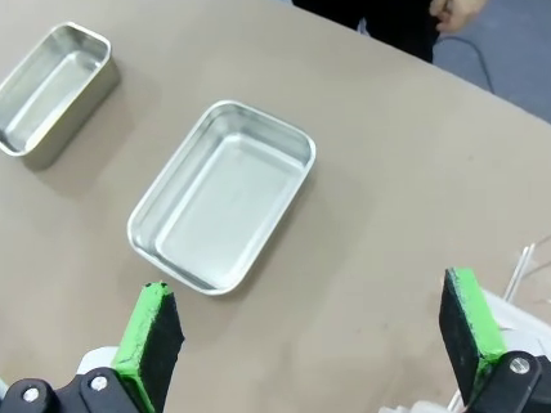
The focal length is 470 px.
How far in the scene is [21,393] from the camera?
3.40 inches

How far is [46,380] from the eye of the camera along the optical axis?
1.463 ft

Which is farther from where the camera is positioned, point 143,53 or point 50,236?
point 143,53

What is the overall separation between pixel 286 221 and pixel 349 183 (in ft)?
0.259

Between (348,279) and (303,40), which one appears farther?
(303,40)

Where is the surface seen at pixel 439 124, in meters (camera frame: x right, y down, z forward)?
(0.187, -0.093, 0.508)

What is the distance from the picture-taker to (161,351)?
11.8 cm

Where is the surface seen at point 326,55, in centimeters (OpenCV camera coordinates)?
(6.2, -18.5, 55.7)

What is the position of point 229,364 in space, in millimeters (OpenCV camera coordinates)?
(-45, 154, 439)

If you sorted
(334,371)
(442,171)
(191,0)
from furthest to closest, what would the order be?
(191,0), (442,171), (334,371)

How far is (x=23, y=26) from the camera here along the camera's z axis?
648 mm

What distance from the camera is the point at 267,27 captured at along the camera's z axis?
0.583 m

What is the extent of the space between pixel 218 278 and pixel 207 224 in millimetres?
60

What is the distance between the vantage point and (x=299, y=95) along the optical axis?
1.771 feet

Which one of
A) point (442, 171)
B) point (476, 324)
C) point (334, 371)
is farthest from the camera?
point (442, 171)

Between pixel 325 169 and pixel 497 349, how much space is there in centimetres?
41.6

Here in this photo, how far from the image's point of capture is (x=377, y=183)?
1.612ft

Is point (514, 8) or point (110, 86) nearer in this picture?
point (110, 86)

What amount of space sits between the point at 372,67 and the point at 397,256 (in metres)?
0.235

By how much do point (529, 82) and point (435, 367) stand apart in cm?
153.2

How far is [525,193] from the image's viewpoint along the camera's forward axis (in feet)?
1.531

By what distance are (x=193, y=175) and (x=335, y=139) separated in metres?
0.162

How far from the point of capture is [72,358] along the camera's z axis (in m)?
0.453
